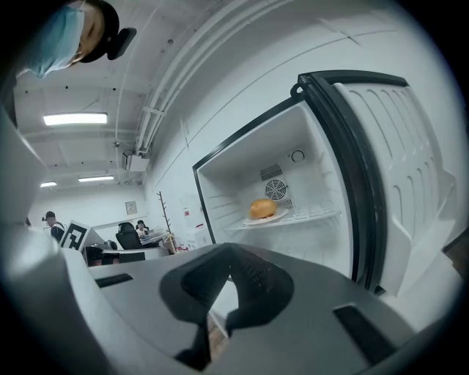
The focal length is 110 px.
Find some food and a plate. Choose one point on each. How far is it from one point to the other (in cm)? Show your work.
Food: at (262, 209), depth ≈ 33.0 cm
Plate: at (253, 222), depth ≈ 32.7 cm
Offset across the image ≈ 5.0 cm
Depth offset = 33.0 - 32.7 = 0.3 cm
Total distance = √(offset across the image² + depth offset²) = √(5.0² + 0.3²) = 5.0 cm
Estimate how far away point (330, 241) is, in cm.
29.9
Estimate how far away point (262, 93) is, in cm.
81.9
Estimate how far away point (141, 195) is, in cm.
361.9
